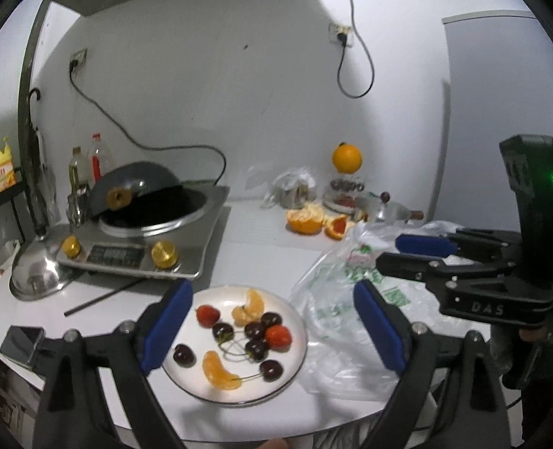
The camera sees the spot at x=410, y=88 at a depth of 667 millimetres.
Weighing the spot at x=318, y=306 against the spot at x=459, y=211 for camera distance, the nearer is the spot at x=318, y=306.
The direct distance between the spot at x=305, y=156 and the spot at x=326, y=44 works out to 431 millimetres.
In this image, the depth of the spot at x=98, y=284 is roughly 320 millimetres.
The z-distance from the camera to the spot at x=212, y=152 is 677 millimetres.
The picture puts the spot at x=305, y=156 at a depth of 737 millimetres.
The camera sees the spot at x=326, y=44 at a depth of 570 millimetres.
